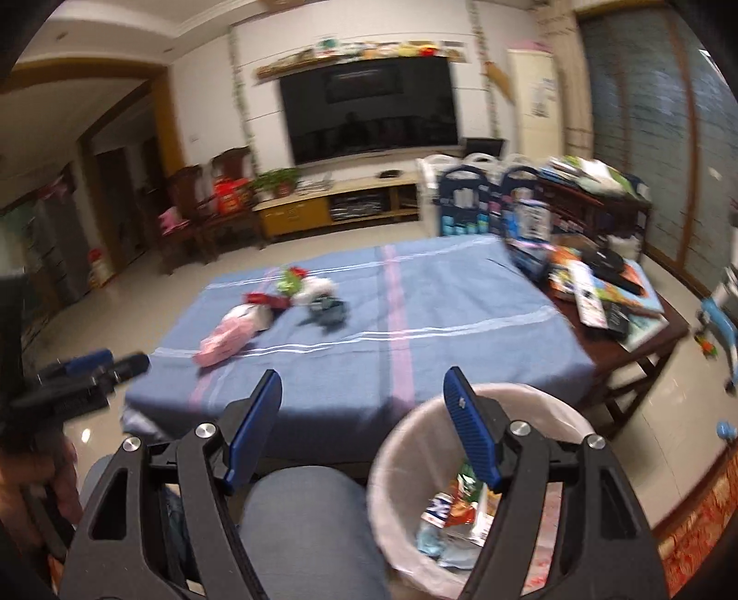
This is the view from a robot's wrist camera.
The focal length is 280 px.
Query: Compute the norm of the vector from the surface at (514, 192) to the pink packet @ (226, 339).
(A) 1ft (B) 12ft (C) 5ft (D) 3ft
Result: C
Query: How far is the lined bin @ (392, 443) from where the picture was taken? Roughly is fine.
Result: 1ft
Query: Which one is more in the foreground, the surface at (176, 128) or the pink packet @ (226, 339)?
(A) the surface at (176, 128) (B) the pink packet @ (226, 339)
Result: B
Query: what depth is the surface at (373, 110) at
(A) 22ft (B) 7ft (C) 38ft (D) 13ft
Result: B
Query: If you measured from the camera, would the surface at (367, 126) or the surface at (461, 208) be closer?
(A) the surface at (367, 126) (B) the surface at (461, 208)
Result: B
